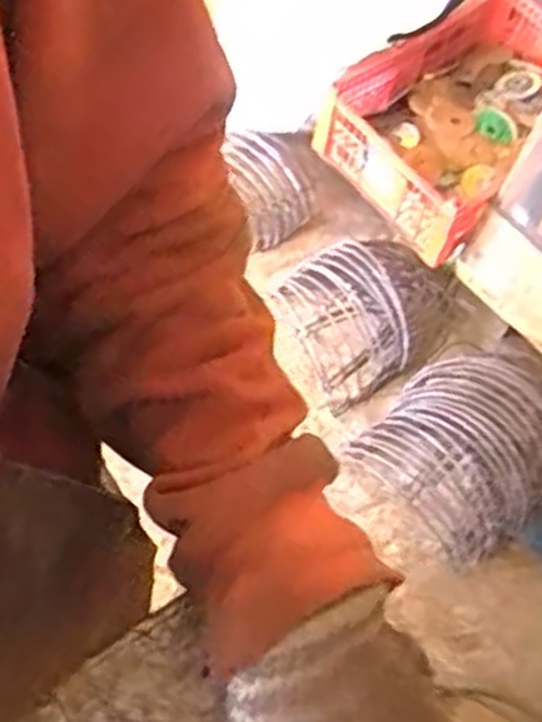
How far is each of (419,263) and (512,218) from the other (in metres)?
0.211

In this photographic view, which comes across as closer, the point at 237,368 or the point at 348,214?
the point at 237,368

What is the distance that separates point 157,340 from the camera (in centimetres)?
33.2

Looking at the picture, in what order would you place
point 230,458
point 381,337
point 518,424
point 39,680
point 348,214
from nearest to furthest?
point 230,458 → point 39,680 → point 518,424 → point 381,337 → point 348,214

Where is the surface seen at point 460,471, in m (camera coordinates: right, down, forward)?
(0.268, 0.156, 1.223)

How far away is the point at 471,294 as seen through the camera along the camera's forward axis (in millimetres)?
1400

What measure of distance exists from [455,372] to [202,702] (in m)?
0.961

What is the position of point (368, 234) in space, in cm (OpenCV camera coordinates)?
(17.1, -22.3, 150.1)

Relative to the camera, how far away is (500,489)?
3.941 ft

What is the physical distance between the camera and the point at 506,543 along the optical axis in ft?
4.216

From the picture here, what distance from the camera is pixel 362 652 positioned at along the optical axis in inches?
12.59

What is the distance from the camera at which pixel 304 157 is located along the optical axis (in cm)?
152.1

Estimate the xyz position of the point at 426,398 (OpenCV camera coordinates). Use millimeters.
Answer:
(233, 56, 1290)

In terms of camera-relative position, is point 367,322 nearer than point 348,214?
Yes

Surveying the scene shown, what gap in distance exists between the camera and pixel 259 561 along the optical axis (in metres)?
0.320

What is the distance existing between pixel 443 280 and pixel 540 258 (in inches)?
8.17

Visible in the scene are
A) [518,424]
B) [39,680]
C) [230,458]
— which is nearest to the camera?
[230,458]

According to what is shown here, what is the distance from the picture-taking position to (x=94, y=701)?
1.288 ft

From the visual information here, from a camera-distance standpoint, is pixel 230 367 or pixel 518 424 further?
pixel 518 424

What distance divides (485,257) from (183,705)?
105.3 cm

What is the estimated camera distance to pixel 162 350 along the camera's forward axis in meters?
0.332

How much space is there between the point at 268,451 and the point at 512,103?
1.263m

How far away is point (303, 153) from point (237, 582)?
1.289 meters
